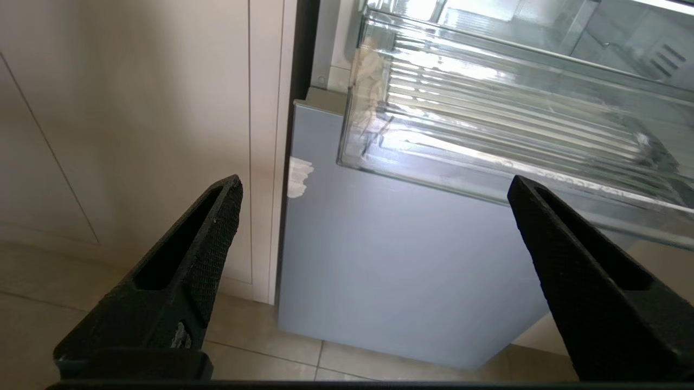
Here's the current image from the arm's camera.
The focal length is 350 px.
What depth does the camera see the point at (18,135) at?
Estimated at 742 millimeters.
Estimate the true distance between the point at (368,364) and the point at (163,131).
Estimated: 807 millimeters.
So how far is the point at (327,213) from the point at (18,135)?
I get 682 millimeters.
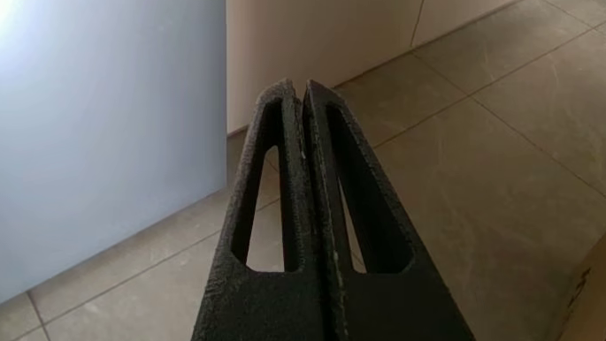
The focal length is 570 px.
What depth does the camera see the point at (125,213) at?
Estimated at 1104 millimeters.
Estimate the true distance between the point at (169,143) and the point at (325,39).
Estimated: 457 millimeters.
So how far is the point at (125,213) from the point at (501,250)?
I get 780 millimeters.
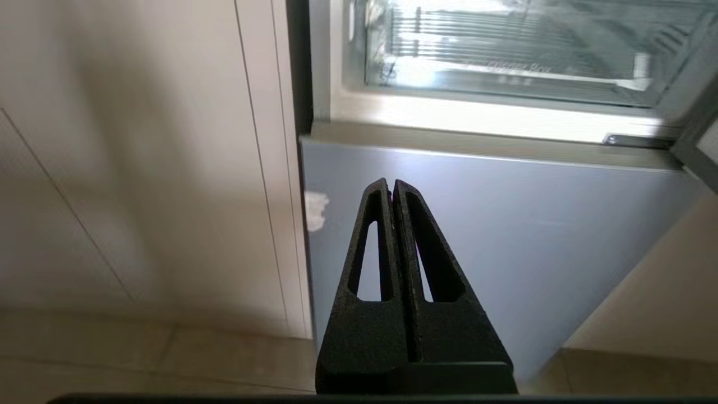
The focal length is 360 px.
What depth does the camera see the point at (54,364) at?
Estimated at 1026 millimeters.
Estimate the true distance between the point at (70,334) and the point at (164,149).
Estimated: 817 millimeters.
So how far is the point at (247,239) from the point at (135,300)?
I get 473 millimeters.
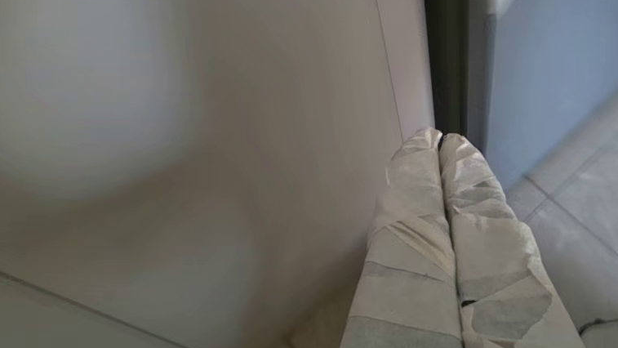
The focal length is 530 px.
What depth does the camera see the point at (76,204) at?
Estimated at 500 millimeters.
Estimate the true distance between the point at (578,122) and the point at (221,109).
Estimated: 831 millimeters.
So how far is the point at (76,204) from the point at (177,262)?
I get 176 millimeters.
